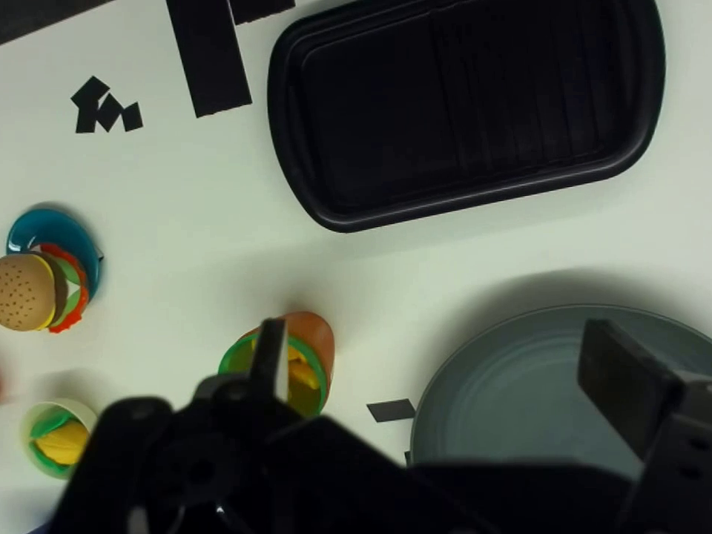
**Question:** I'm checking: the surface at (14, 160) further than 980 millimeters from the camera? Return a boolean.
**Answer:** False

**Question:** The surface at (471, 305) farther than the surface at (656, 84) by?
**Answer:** 79 millimeters.

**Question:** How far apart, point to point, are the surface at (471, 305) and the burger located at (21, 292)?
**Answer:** 358 millimeters.

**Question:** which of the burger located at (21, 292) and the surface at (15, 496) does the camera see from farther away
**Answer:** The surface at (15, 496).

